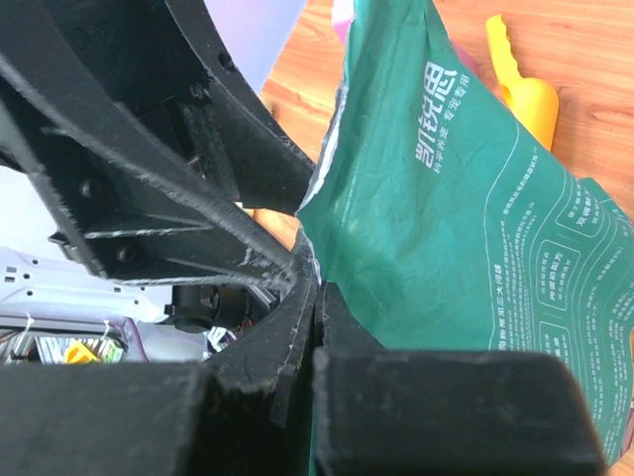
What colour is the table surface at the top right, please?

The table surface is an orange-brown wood colour.

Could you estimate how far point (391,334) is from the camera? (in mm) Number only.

160

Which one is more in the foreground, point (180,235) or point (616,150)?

point (180,235)

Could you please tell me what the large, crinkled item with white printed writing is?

A packaging bag

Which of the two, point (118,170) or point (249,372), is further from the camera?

point (118,170)

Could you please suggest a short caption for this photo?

Robot gripper holding a printed bag

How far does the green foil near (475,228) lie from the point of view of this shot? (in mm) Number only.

175

